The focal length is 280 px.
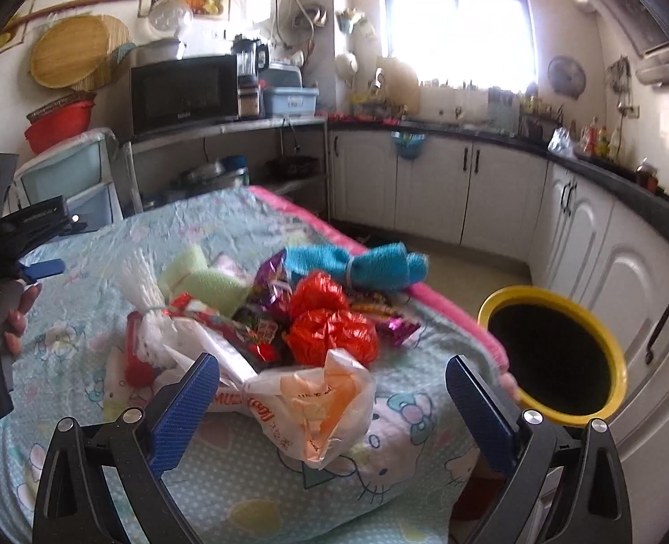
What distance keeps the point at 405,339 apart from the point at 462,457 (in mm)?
133

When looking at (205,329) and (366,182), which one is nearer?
(205,329)

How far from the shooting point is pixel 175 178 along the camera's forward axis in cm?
111.4

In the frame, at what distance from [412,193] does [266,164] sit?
871 mm

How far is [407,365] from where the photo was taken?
0.227m

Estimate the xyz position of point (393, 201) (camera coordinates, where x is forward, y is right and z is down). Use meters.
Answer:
(1.560, 0.346, -0.415)

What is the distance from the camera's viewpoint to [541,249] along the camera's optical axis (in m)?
1.045

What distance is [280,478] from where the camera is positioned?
138 millimetres

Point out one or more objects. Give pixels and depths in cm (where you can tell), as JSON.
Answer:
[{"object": "yellow-rimmed bin", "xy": [557, 359], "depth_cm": 36.6}, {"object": "knotted whitish plastic bag", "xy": [308, 404], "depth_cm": 14.0}, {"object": "white foam net", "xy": [148, 295]}]

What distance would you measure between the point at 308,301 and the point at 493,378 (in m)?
0.180

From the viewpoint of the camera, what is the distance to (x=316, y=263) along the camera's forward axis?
0.306m

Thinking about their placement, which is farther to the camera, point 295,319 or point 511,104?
point 511,104

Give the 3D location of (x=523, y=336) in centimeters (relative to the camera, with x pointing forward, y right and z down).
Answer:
(40.5, 34.1, 11.3)

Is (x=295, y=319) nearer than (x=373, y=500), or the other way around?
(x=373, y=500)

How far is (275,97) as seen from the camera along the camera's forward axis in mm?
1177

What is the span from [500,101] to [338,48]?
3.823ft

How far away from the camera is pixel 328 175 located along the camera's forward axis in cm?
166.3

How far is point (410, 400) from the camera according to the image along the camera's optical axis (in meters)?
0.189
